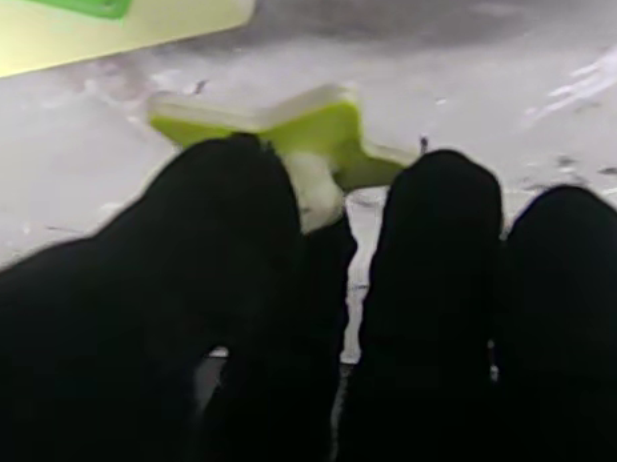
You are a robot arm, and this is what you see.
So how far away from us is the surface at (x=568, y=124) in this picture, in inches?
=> ~6.7 inches.
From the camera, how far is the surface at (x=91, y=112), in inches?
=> ~8.1 inches.
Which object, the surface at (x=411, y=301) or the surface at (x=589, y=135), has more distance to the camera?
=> The surface at (x=589, y=135).
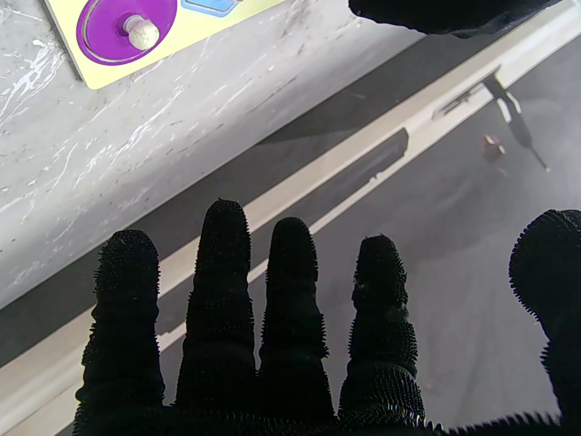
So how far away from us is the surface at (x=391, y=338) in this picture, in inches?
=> ~4.2 inches.
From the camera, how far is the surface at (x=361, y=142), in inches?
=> ~23.8 inches.
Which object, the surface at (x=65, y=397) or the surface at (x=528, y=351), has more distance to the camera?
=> The surface at (x=528, y=351).
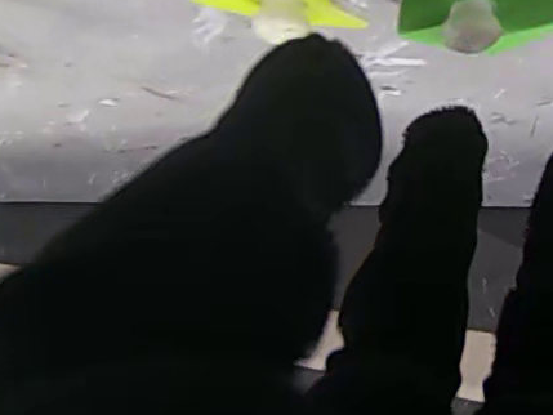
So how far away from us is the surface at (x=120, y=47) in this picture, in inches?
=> ~9.8 inches.
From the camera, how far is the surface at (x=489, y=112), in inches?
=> ~9.6 inches.
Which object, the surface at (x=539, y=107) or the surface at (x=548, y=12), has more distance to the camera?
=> The surface at (x=539, y=107).
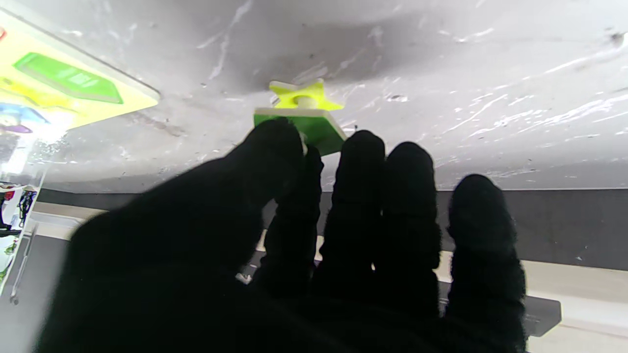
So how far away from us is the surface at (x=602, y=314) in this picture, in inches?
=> ~10.9 inches.
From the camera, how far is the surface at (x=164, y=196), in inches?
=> ~2.4 inches.
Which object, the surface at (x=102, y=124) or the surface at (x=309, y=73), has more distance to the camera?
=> The surface at (x=102, y=124).
